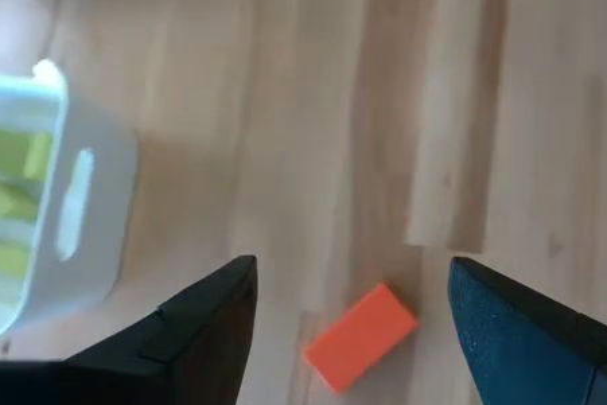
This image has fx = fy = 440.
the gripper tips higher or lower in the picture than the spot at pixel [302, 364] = higher
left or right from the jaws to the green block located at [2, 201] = left
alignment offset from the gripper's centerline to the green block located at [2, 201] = 8.2in left, 1.4in down
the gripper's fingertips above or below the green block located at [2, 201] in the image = below
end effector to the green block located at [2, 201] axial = 6.1in
